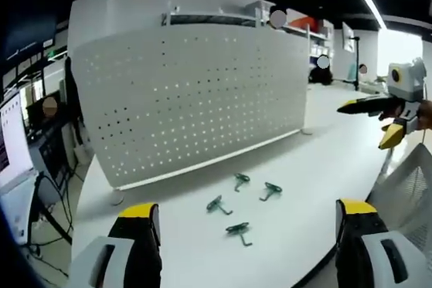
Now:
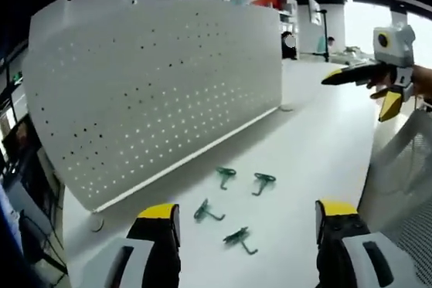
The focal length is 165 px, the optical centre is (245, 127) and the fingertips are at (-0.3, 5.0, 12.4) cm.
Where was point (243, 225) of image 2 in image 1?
[244, 220]
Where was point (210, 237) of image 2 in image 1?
[216, 226]
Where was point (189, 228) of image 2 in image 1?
[200, 217]
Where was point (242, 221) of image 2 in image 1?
[246, 218]
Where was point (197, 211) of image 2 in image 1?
[210, 203]
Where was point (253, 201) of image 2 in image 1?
[259, 205]
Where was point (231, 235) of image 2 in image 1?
[232, 227]
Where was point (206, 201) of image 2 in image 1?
[220, 198]
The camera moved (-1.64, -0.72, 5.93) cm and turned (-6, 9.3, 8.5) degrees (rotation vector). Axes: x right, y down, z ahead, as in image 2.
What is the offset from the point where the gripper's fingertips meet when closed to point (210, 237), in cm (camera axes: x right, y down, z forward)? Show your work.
In image 1: (216, 226)
Lens distortion: too large to triangulate
Estimated depth ≈ 21.4 cm
Right of the camera ≈ -5.5 cm
Down from the camera ≈ 17.4 cm
From the fingertips = (right, down, depth) − fingertips = (-5.5, 17.4, 21.4) − (-0.3, 5.0, 12.4) = (-5.2, 12.4, 9.0) cm
Between the fingers? no
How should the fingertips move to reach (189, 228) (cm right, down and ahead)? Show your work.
In image 1: (200, 217)
Lens distortion: too large to triangulate
Estimated depth ≈ 22.7 cm
Right of the camera ≈ -9.3 cm
Down from the camera ≈ 17.1 cm
From the fingertips = (right, down, depth) − fingertips = (-9.3, 17.1, 22.7) − (-0.3, 5.0, 12.4) = (-9.0, 12.1, 10.3) cm
Between the fingers? no
